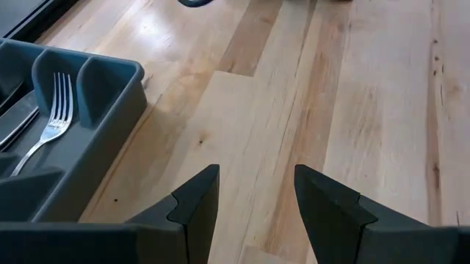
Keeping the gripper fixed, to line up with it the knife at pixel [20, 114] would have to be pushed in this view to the right.
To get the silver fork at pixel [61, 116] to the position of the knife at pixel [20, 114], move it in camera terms 4.5 centimeters left, 0.2 centimeters up and 0.2 centimeters forward.
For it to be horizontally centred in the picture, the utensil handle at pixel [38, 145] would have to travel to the right.
